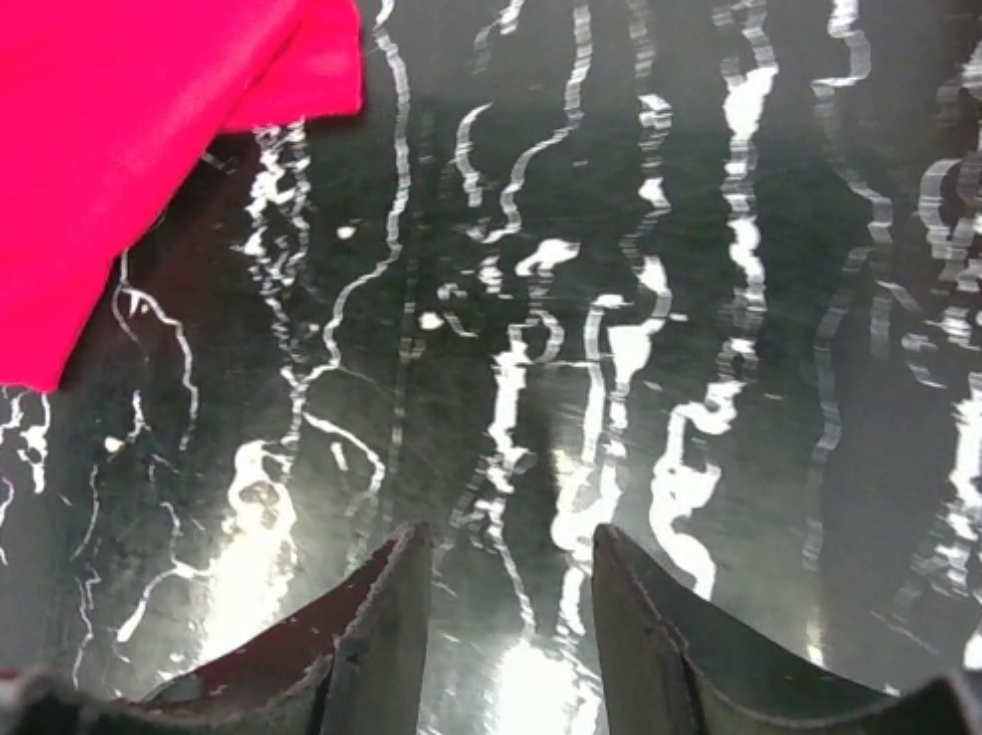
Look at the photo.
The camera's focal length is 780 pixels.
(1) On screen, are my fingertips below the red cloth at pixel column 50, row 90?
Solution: Yes.
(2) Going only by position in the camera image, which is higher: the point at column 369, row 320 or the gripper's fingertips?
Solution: The point at column 369, row 320.
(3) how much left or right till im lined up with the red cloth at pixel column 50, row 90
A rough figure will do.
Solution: Left by 165 mm.
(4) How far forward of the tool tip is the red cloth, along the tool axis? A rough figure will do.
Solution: 195 mm.
